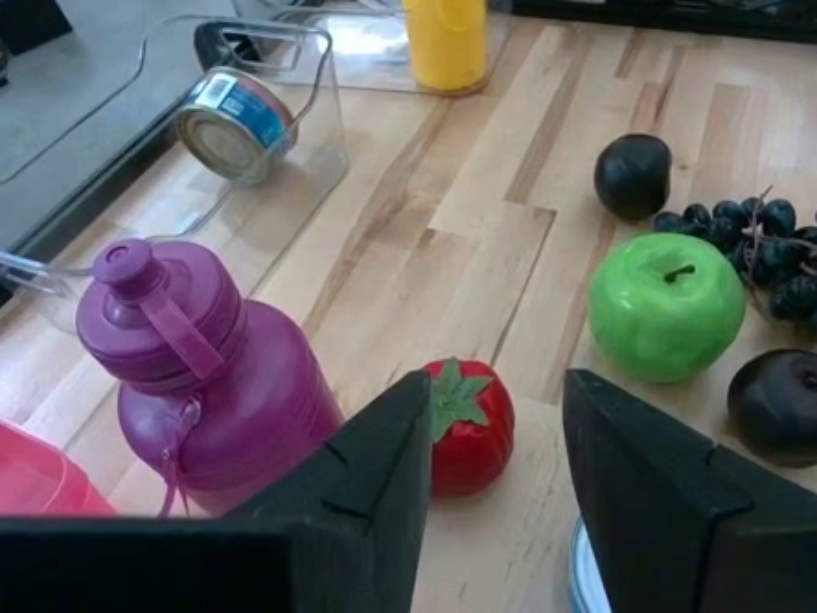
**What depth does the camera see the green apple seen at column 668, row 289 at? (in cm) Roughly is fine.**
about 30 cm

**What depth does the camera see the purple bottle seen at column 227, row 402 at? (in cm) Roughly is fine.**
about 20 cm

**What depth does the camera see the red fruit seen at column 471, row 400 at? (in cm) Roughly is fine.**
about 28 cm

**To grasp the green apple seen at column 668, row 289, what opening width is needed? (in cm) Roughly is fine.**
about 8 cm

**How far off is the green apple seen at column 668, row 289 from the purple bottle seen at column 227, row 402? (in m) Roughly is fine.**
about 0.22 m

